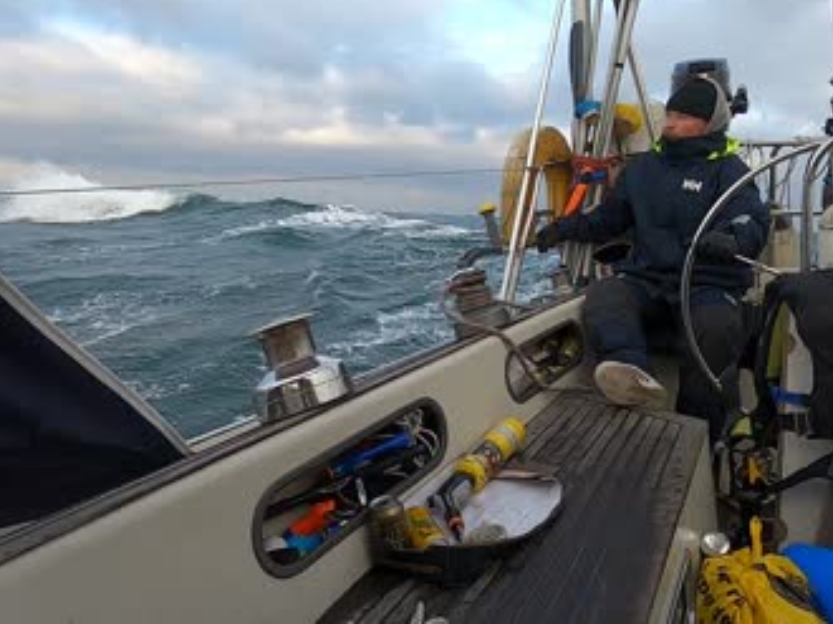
Compute the depth of the person seated in camera coordinates. I need it in cm. Answer in JSON.
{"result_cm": 371}
